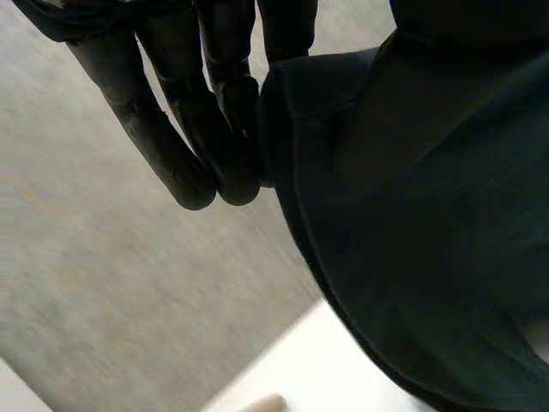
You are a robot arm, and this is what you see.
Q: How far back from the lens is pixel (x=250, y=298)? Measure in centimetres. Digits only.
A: 81.1
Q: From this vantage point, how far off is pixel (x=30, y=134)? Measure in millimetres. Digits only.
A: 664
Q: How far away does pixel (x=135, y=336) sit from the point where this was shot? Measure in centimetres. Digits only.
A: 74.1
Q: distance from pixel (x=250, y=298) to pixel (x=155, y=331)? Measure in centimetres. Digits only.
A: 22.4
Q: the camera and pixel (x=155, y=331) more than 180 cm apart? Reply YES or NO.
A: NO
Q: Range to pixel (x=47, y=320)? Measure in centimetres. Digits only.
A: 69.7
